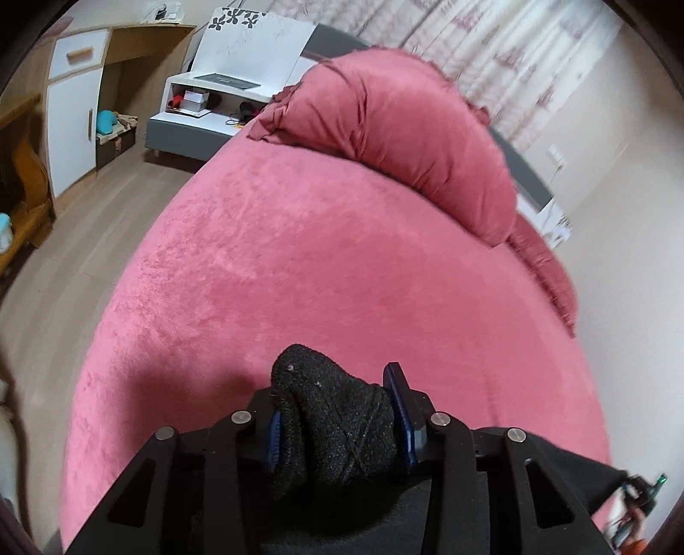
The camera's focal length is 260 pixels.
The range from the camera to pixel (x=398, y=234) is forty-six centimetres.
In this photo, of pixel (x=173, y=131) and pixel (x=478, y=249), the more distant one is pixel (x=173, y=131).
Straight-line distance, pixel (x=271, y=168) to pixel (x=320, y=394): forty-three centimetres.
The front-to-back separation from pixel (x=455, y=387) back to pixel (x=499, y=221) is forty-one centimetres.
For pixel (x=320, y=394) versus pixel (x=271, y=168), the deeper object is pixel (x=271, y=168).
A string stretched from pixel (x=455, y=387) to pixel (x=398, y=234) would measure twenty-nine centimetres.
